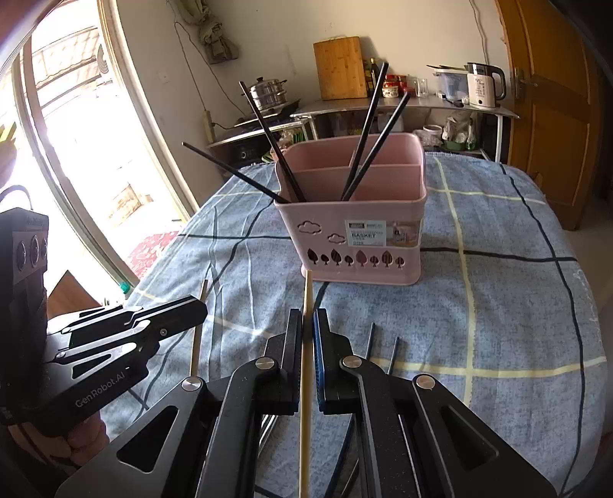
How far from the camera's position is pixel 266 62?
1239 mm

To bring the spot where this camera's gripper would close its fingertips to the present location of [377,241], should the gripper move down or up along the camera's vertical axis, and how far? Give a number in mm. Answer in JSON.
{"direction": "up", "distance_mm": 52}

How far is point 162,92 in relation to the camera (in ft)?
3.130

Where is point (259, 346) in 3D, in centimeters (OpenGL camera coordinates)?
(-4.9, -9.6, -23.8)

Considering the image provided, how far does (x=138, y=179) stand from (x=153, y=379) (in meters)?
3.783

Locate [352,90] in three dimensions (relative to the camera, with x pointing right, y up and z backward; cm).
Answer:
(29.5, 104.2, -118.9)

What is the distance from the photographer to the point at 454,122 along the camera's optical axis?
0.976 m

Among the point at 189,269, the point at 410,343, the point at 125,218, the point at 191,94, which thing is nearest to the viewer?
the point at 410,343

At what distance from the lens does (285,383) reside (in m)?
0.072

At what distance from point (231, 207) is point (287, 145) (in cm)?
93.9

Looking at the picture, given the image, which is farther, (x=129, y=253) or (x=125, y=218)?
(x=125, y=218)

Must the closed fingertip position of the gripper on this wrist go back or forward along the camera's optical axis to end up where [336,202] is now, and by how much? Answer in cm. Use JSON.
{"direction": "forward", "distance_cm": 7.3}

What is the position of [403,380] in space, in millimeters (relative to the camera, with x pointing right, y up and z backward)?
(34, -43, -69)

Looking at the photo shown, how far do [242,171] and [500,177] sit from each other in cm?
66.3

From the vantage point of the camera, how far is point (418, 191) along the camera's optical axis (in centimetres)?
20.9

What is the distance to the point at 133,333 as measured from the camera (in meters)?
0.102

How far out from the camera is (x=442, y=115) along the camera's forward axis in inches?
43.58

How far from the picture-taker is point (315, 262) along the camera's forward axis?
0.276 meters

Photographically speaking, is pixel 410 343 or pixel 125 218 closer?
pixel 410 343

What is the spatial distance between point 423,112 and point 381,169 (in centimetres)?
144.6

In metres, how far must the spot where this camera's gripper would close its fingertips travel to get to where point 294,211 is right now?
0.125

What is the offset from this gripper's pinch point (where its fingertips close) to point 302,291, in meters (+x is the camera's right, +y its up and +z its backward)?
(-0.004, -0.004, -0.148)

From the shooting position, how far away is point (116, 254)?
98.2 centimetres

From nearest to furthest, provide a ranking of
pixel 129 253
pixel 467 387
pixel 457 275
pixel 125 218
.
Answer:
pixel 467 387 → pixel 457 275 → pixel 129 253 → pixel 125 218

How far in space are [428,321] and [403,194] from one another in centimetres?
13.1

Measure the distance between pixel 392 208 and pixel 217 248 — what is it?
0.972 ft
